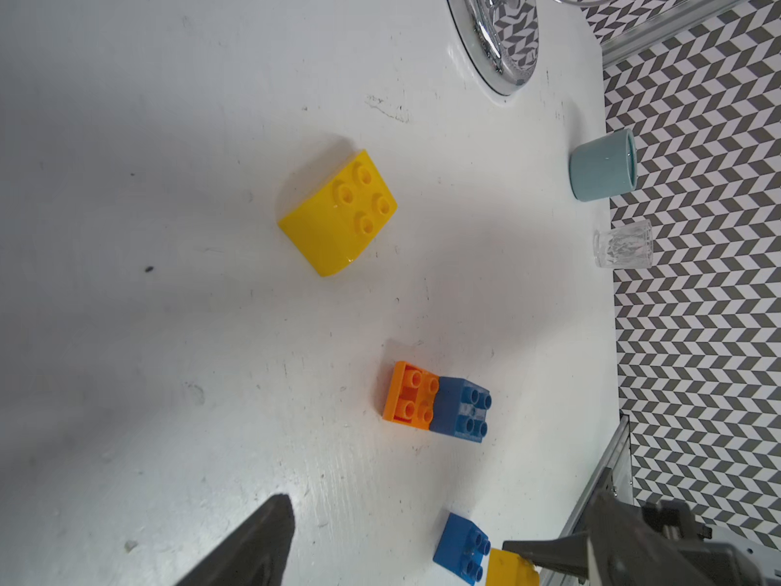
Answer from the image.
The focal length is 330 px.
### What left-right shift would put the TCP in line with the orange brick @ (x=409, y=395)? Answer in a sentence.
It's 0.6 centimetres left.

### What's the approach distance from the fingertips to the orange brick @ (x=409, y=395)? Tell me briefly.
Around 9.0 centimetres forward.

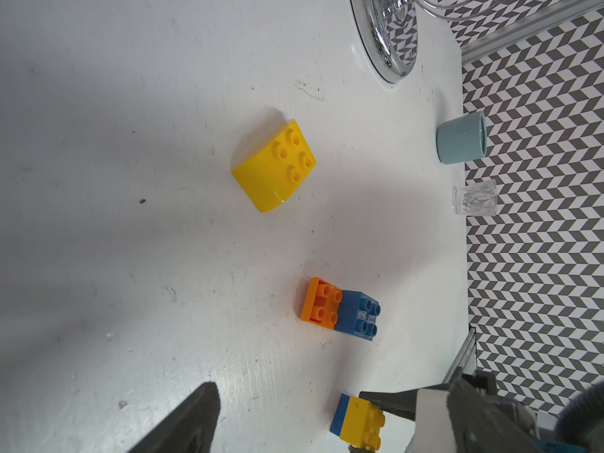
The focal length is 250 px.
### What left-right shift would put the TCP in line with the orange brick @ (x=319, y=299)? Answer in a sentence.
It's 0.2 centimetres right.

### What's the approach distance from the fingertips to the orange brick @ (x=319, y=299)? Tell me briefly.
Around 9.7 centimetres forward.

